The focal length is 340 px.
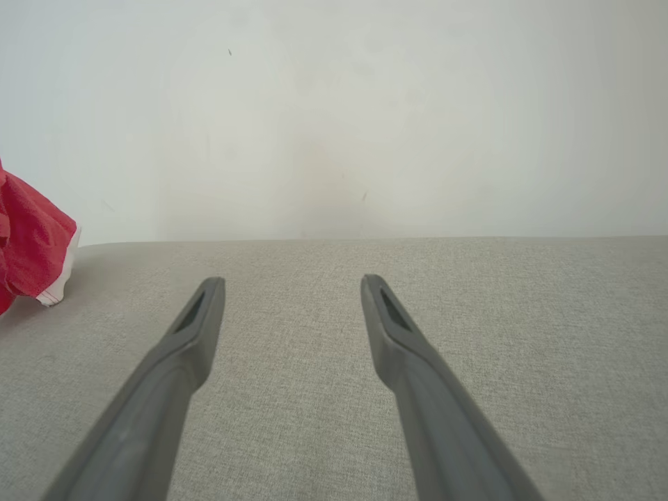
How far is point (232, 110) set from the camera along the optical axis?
0.557 metres

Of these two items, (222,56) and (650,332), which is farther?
(222,56)

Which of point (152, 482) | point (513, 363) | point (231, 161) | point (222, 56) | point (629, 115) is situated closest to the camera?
point (152, 482)

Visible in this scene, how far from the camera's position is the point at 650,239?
0.347 metres

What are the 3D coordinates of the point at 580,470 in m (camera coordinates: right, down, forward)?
(0.116, 0.102, 0.156)

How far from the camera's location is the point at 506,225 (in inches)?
21.09

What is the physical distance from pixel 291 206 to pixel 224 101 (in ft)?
0.652

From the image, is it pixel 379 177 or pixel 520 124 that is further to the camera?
pixel 379 177

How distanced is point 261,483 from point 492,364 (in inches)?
6.04

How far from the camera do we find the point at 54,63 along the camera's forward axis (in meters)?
0.591

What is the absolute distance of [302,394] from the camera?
0.689 ft

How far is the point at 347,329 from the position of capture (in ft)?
0.846

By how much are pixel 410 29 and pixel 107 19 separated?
480 millimetres

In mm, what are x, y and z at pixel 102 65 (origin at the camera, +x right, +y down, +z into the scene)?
(-402, -323, 573)

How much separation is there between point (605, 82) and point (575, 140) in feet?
0.225

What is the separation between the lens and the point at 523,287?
0.284 meters

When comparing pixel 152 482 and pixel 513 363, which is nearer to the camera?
pixel 152 482

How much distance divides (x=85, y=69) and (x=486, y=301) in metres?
0.739

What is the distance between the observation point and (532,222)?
0.525 meters

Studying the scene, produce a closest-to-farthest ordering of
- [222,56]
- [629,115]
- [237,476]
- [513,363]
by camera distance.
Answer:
1. [237,476]
2. [513,363]
3. [629,115]
4. [222,56]

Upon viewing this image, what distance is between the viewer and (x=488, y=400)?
193 mm

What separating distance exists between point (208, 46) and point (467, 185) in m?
0.443

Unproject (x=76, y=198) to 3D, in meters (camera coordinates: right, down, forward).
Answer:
(-0.584, -0.120, 0.726)
